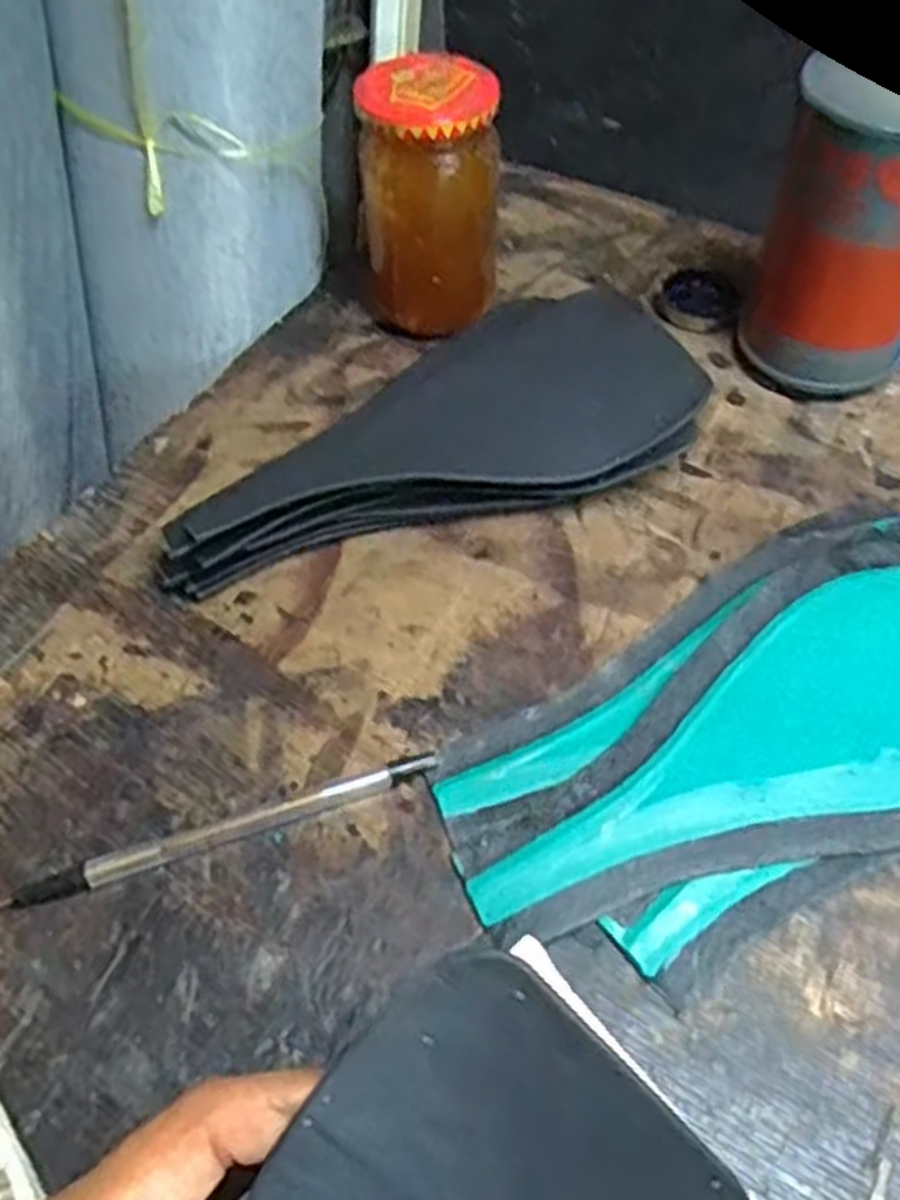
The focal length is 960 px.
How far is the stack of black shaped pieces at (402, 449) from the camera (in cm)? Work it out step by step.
Edge pixels: (164, 529), (712, 383)
Physical span ≈ 23.5 cm
Apparent span = √((712 − 164)² + (529 − 383)²) = 567 px
Distance from the camera = focal length × physical span ÷ apparent span = 960 × 23.5 ÷ 567 = 39.8 cm
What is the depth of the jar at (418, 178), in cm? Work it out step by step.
Edge pixels: (425, 51), (425, 337)
Physical span ≈ 13.0 cm
Apparent span = 337 − 51 = 286 px
Distance from the camera = focal length × physical span ÷ apparent span = 960 × 13.0 ÷ 286 = 43.6 cm
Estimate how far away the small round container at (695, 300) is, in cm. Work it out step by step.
Edge pixels: (652, 301), (738, 301)
Physical span ≈ 4.3 cm
Apparent span = 738 − 652 = 86 px
Distance from the camera = focal length × physical span ÷ apparent span = 960 × 4.3 ÷ 86 = 48.0 cm
